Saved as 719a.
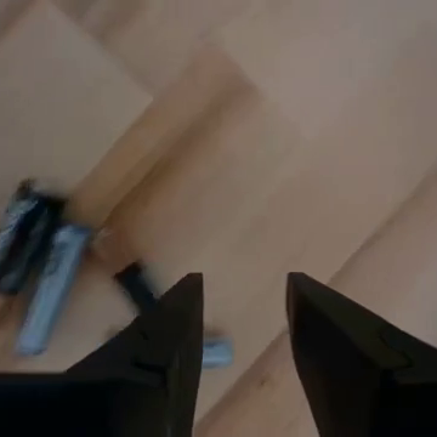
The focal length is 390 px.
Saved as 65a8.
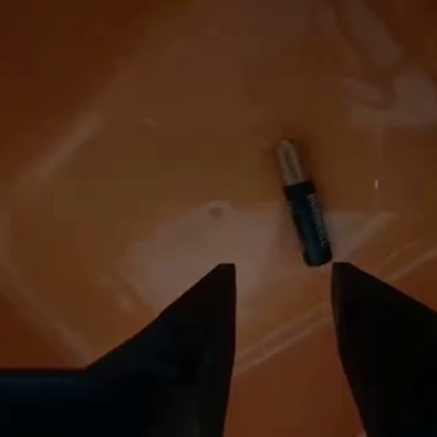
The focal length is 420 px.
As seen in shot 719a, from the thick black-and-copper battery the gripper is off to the right.
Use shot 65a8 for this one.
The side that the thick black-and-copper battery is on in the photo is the right.
